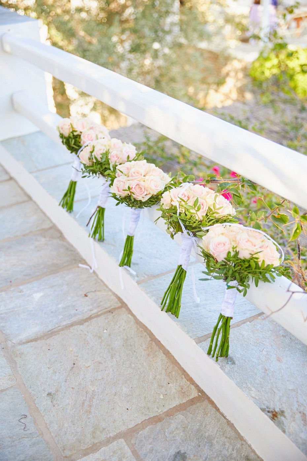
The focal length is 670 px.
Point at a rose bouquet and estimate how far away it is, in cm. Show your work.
Pixel: (189, 224)
Endpoints: (167, 311), (200, 185)
Span in the image = sqrt((200 - 167)^2 + (311 - 185)^2) = 130 px
True span: about 31.0 cm
Depth = focal length * true span / span in the image = 670 * 31.0 / 130 = 159.8 cm
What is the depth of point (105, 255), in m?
1.99
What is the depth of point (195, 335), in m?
1.66
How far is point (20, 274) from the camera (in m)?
2.12
